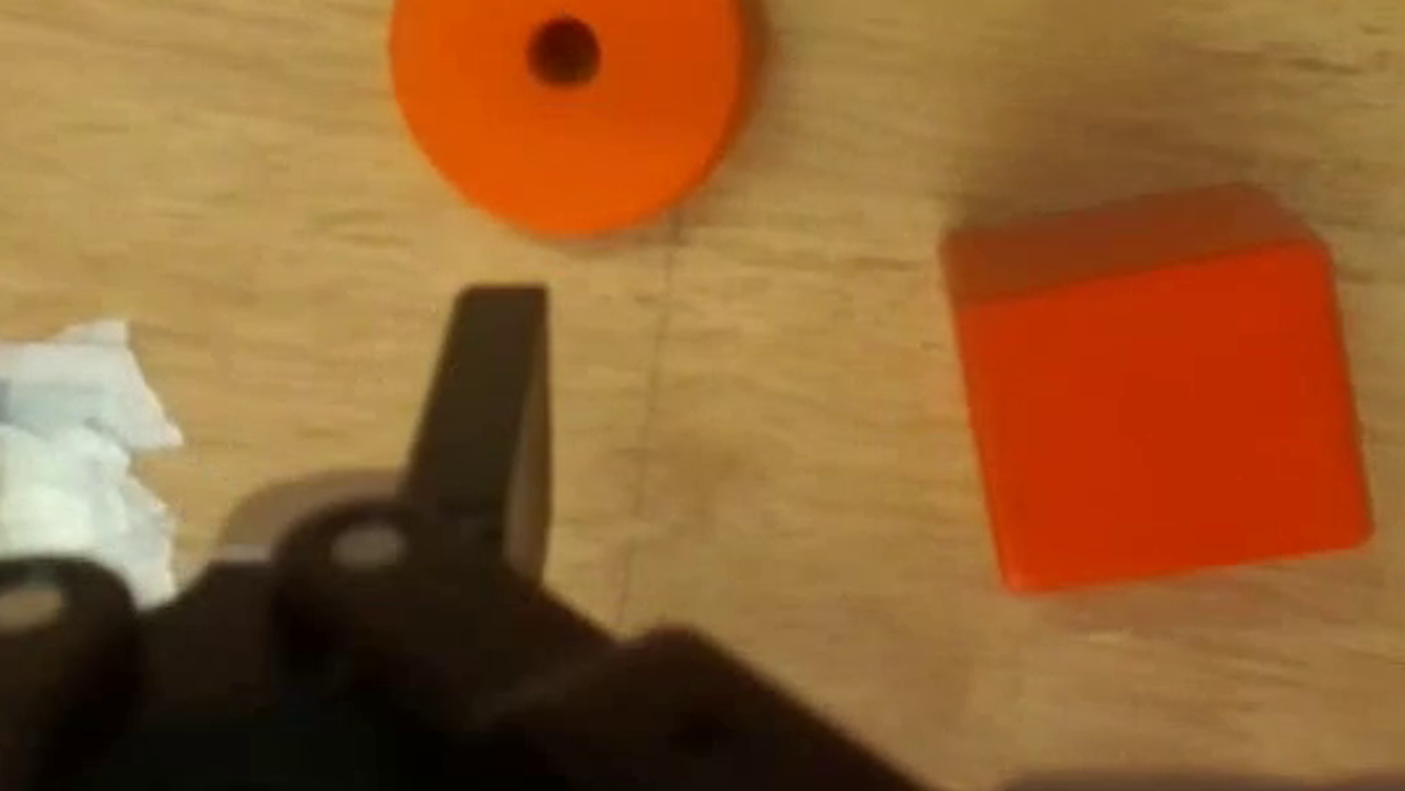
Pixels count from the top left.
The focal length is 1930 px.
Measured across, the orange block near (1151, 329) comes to three centimetres.
